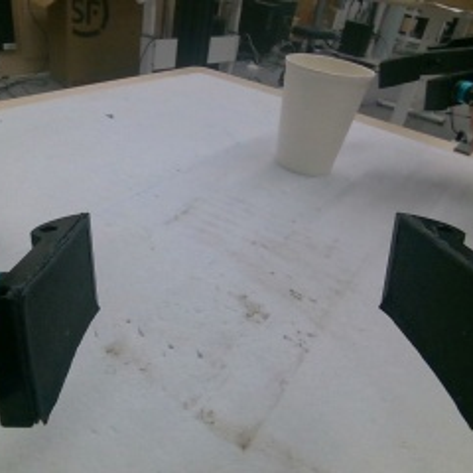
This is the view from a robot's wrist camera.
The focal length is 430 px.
| camera range to the cup | 34.9 cm |
| real length of the cup | 10.6 cm |
| width of the cup | 6.1 cm |
